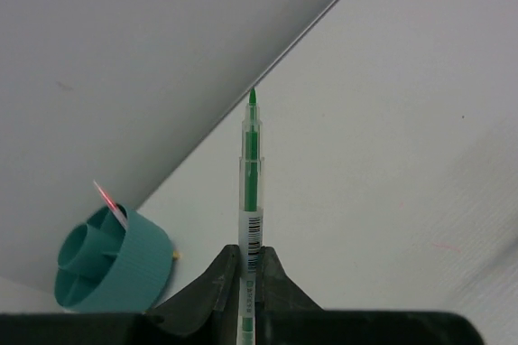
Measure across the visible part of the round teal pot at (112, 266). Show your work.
Real size ≈ 15.0 cm
Edge pixels: (58, 254), (172, 266)
Size in the image = √((172 − 58)² + (266 − 254)²) = 115 px
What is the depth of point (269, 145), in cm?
50.0
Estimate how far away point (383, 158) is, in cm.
37.5
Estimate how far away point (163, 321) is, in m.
0.073
